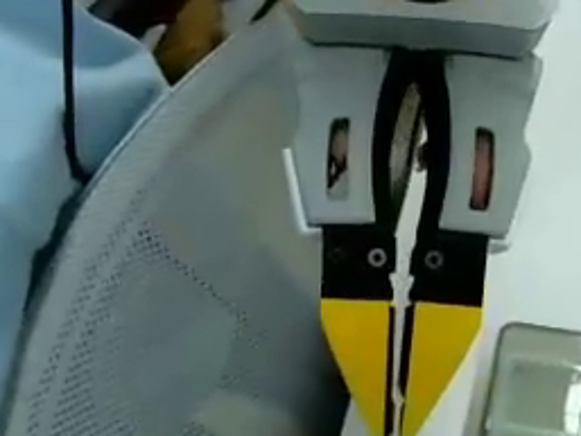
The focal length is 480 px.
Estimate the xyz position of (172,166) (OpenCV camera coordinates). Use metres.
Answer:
(-0.064, -0.028, 0.253)

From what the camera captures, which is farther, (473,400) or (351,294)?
(473,400)

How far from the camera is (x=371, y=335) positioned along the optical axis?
13.2 centimetres

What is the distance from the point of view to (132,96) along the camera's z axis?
9.94 inches

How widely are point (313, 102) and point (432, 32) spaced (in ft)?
0.14

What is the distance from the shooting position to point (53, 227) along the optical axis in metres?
0.21

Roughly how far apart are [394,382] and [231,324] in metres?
0.17

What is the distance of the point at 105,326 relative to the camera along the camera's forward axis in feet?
0.74

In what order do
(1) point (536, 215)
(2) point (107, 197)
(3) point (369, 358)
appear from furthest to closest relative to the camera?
(1) point (536, 215)
(2) point (107, 197)
(3) point (369, 358)

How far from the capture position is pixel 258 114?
287 millimetres

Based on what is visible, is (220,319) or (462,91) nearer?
(462,91)

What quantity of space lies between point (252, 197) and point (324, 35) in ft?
0.54

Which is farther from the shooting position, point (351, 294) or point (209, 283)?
point (209, 283)

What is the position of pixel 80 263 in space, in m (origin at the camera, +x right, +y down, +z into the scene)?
(-0.104, 0.020, 0.217)

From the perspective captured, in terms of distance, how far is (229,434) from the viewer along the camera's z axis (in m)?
0.28

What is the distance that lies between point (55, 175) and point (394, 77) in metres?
0.16

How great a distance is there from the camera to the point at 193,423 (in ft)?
0.86

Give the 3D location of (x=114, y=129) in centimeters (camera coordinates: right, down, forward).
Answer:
(-9.6, -4.7, 24.3)

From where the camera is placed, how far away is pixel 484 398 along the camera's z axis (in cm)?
23.8

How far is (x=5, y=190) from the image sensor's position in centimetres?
17.6

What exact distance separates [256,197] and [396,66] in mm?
164

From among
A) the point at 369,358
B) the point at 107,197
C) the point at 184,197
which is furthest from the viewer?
the point at 184,197
